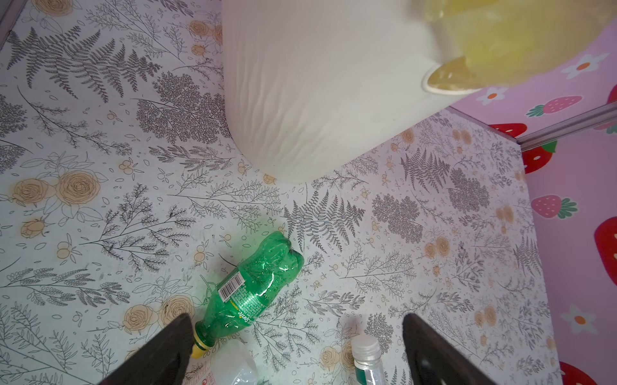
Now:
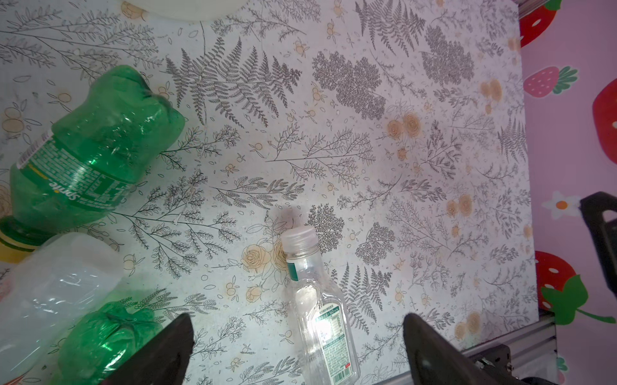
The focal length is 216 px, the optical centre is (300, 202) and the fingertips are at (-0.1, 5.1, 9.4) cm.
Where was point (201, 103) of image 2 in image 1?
[301, 236]
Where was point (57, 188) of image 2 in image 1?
[241, 315]
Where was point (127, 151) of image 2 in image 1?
[276, 287]
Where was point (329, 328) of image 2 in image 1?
out of view
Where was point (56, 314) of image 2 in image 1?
out of view
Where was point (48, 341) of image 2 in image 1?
out of view
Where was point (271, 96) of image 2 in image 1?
[345, 229]
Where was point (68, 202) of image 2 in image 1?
[242, 323]
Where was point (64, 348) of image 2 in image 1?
out of view
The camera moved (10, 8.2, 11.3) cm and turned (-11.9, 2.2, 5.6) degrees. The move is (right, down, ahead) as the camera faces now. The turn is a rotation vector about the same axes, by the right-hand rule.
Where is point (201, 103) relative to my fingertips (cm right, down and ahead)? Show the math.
In image 1: (301, 236)
Lens distortion: small
With the camera's turn undone = (301, 236) rotated by (11.9, -2.2, -5.6) degrees = (294, 191)
Shift in x = 294 - 201 = 93 px
Pixels from centre = 294 - 300 = -6 px
Depth = (focal length * move right - pixels from centre * move ahead) / shift = (216 * 10 - (-6) * 11.3) / 93 = (2160 - (-67.8)) / 93 = 2227.8 / 93 = 24.0 cm
Right of the camera ≈ -11.0 cm
Down from the camera ≈ -10.3 cm
From the fingertips = (right, down, depth) - fingertips = (-11.0, -10.3, 24.0) - (-0.1, 5.1, 9.4) = (-10.9, -15.4, 14.6) cm
Would closing now pinch that exact spot? no
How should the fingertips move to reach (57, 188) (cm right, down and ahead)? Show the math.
In image 1: (241, 315)
Lens distortion: small
With the camera's turn undone = (241, 315) rotated by (11.9, -2.2, -5.6) degrees = (246, 269)
Shift in x = 246 - 57 = 189 px
Pixels from centre = 246 - 300 = -54 px
Depth = (focal length * move right - pixels from centre * move ahead) / shift = (216 * 10 - (-54) * 11.3) / 189 = (2160 - (-610.2)) / 189 = 2770.2 / 189 = 14.7 cm
Right of the camera = (x - centre x) * depth / focal length = (57 - 300) * 14.7 / 216 = -16.5 cm
Down from the camera = (y - centre y) * depth / focal length = (188 - 202) * 14.7 / 216 = -1.0 cm
From the fingertips = (right, down, depth) - fingertips = (-16.5, -1.0, 14.7) - (-0.1, 5.1, 9.4) = (-16.4, -6.1, 5.3) cm
Would closing now pinch that exact spot? no
